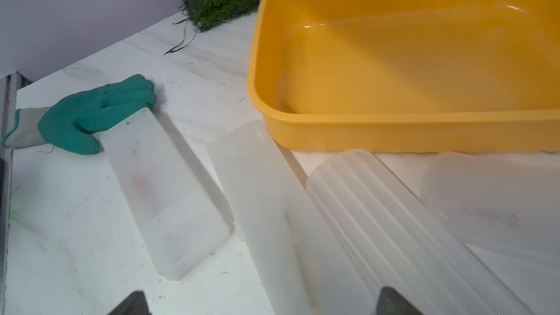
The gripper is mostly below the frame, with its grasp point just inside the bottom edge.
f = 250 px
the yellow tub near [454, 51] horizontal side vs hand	right
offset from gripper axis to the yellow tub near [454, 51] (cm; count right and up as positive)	(24.8, 6.7)
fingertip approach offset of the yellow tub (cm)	28.2
